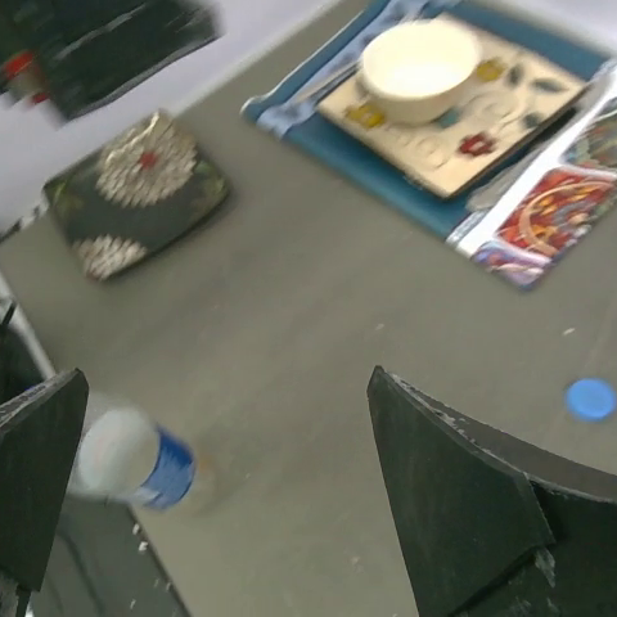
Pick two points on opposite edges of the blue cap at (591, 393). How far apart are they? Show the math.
True size ≈ 3.5 cm
Edge pixels: (591, 378), (591, 420)
Apparent size = 420 − 378 = 42 px
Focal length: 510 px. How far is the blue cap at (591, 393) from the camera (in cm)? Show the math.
Depth = focal length × true size / apparent size = 510 × 3.5 / 42 = 42.5 cm
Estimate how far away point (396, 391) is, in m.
0.127
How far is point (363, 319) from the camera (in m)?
0.486
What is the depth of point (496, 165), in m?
0.505
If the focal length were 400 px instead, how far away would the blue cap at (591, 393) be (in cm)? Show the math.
Depth = focal length × true size / apparent size = 400 × 3.5 / 42 = 33.3 cm
